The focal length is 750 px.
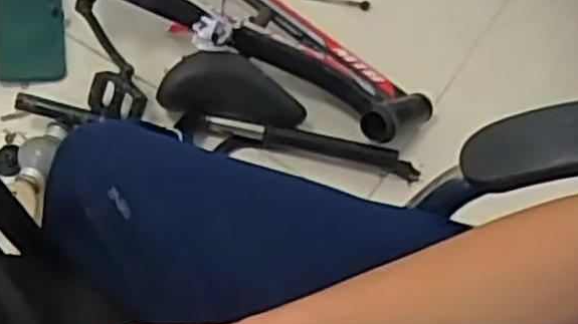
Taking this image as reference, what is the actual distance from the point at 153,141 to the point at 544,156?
0.869ft

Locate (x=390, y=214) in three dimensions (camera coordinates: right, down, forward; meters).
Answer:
(0.071, 0.038, 0.562)

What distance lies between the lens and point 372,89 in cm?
123.2

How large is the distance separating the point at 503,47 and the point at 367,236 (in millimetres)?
916

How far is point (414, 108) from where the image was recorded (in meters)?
1.223

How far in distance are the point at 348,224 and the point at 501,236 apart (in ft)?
0.427

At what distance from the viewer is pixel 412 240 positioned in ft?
1.820

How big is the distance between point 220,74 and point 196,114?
7.7 cm

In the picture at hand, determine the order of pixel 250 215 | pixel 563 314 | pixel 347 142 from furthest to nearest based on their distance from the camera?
pixel 347 142
pixel 250 215
pixel 563 314

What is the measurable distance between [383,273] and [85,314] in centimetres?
24.2

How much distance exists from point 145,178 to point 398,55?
36.10 inches

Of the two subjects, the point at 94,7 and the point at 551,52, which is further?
the point at 551,52

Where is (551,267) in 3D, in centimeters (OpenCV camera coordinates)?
(13.9, 5.7, 43.9)

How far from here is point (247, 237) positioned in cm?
55.7

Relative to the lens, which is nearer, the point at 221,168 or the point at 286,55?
the point at 221,168

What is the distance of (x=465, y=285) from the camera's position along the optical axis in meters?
0.448

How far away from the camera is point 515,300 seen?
44.6 centimetres

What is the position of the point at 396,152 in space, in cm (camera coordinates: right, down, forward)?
(16.0, -1.3, 120.5)

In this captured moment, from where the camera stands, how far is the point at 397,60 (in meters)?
1.394

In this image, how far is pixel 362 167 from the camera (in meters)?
1.206

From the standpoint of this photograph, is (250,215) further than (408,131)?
No

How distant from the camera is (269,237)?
560 mm

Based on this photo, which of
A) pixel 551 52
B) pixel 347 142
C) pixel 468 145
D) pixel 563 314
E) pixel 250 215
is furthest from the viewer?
pixel 551 52
